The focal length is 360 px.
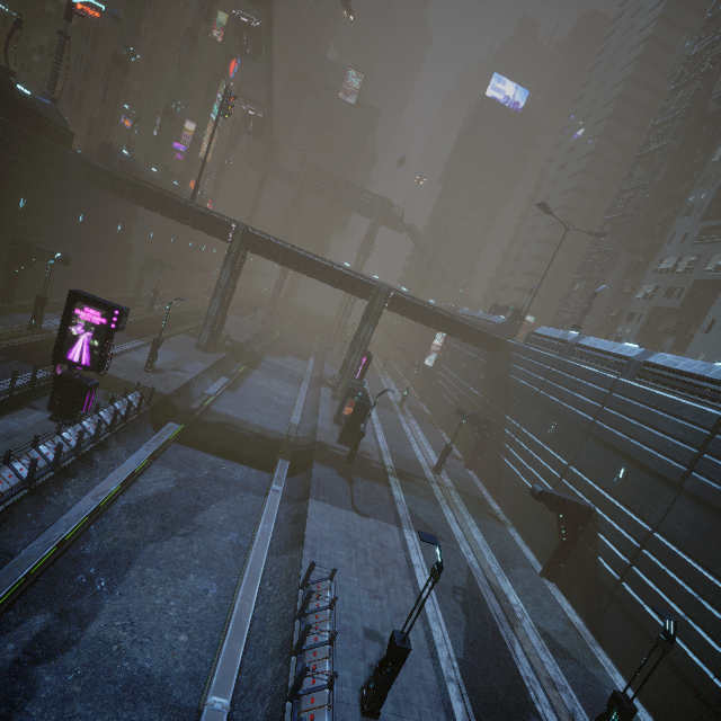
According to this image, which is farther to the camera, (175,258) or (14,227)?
(175,258)

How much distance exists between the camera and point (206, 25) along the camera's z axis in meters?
54.6

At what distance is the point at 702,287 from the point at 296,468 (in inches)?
1624

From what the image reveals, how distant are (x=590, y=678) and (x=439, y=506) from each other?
407 inches

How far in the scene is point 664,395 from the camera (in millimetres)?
18234

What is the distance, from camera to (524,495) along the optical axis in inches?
993

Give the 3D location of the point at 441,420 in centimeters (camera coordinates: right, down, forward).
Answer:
(954, 714, 4269)

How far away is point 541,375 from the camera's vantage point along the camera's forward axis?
28078 millimetres

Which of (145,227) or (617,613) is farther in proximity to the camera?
(145,227)

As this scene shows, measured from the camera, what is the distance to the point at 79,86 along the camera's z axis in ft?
122

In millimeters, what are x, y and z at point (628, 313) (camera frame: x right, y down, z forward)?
(30105, -5260, 40562)

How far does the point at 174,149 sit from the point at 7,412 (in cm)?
5838

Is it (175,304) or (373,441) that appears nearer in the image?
(373,441)

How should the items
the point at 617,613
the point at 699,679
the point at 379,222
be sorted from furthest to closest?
the point at 379,222 > the point at 617,613 > the point at 699,679

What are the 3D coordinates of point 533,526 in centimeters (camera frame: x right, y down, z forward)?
(1123, 1079, 2341)

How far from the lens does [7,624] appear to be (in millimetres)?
9734

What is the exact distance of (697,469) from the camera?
1563 cm

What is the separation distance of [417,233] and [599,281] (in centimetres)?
4238

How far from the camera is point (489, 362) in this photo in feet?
120

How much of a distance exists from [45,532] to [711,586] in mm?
23963

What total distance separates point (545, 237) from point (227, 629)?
70.7 meters

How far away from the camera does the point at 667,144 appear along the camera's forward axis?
133 feet

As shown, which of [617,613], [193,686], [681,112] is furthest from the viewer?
[681,112]
